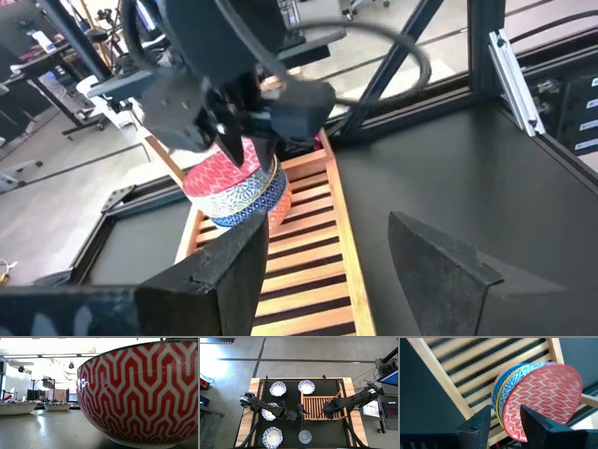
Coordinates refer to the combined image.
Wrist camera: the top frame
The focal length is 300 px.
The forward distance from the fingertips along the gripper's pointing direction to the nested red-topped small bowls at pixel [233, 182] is 0.218 m.
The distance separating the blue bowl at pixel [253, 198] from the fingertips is 0.254 m.
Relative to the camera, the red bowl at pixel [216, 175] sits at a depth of 0.369 m.
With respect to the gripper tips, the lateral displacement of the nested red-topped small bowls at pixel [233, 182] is 0.087 m left.
